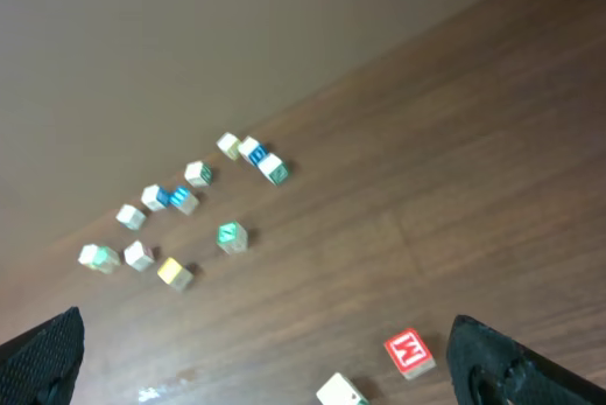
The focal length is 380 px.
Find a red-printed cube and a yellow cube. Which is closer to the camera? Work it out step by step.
Red-printed cube: pixel (410, 353), depth ≈ 33.8 cm
Yellow cube: pixel (174, 274), depth ≈ 53.0 cm
Comparison: 33.8 < 53.0
Closer to the camera: red-printed cube
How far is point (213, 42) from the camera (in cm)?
57.3
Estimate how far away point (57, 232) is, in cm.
77.9
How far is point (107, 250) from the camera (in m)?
0.644
